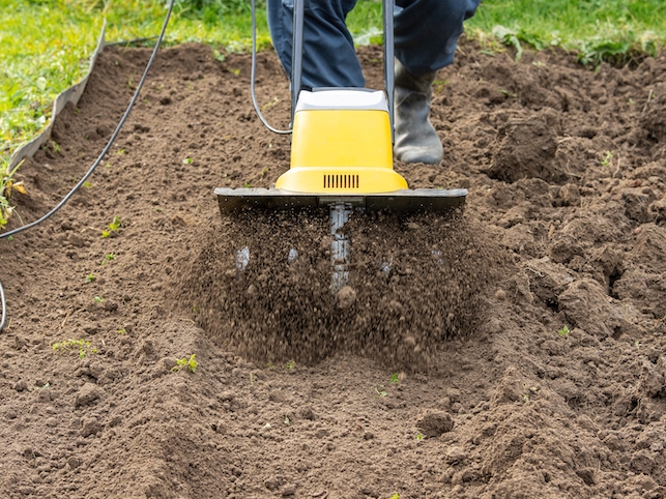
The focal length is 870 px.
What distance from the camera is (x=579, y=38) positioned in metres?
5.58

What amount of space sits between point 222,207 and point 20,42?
3.42m

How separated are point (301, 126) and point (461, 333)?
94 centimetres

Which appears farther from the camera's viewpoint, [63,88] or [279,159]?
[63,88]

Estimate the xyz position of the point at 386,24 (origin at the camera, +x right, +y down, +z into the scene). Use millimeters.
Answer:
(193, -809, 3144)

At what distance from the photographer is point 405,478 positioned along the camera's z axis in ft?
8.21

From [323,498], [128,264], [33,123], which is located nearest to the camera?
[323,498]

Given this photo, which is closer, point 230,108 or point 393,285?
point 393,285

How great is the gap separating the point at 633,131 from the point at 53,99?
317cm

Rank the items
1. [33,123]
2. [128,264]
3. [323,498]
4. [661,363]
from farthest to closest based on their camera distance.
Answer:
[33,123]
[128,264]
[661,363]
[323,498]

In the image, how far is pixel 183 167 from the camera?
442 centimetres

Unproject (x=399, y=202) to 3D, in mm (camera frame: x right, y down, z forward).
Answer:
(223, -158, 2932)

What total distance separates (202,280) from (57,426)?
2.48ft

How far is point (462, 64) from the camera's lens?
17.6 ft

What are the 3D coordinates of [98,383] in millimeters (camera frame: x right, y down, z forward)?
(-801, 459, 2979)

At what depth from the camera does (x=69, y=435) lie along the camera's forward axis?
8.98 feet

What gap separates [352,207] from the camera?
9.87 ft

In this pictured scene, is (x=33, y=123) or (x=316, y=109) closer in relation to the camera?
(x=316, y=109)

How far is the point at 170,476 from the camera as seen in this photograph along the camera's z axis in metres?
2.46

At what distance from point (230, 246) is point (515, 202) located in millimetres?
1457

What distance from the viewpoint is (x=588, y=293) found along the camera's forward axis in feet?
10.6

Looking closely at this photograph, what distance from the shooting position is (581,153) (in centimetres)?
427

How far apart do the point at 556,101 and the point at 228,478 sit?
3.17m
